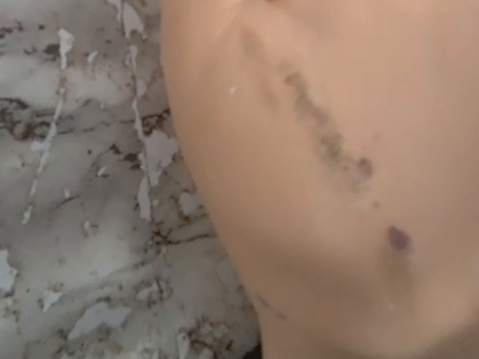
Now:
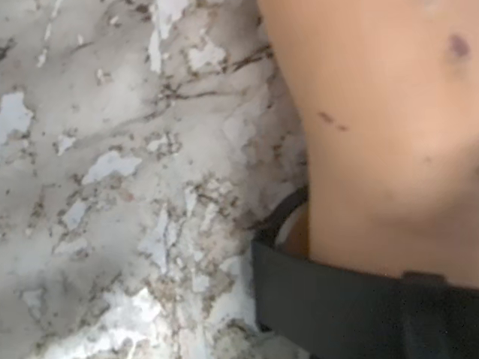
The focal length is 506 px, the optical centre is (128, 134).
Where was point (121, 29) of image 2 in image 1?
[108, 180]
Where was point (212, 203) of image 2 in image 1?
[206, 348]
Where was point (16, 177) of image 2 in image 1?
out of view
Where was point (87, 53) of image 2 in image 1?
[73, 206]
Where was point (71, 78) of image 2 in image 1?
[57, 232]
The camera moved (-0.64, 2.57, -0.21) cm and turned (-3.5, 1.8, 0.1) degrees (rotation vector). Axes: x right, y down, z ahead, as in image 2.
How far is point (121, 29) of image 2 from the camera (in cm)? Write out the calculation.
In image 1: (108, 180)
Lens distortion: small, but non-square pixels can throw off triangulation
Depth by eye: about 11.8 cm
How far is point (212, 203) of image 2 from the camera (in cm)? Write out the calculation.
In image 1: (206, 348)
Lens distortion: small, but non-square pixels can throw off triangulation
Depth by eye: about 13.2 cm
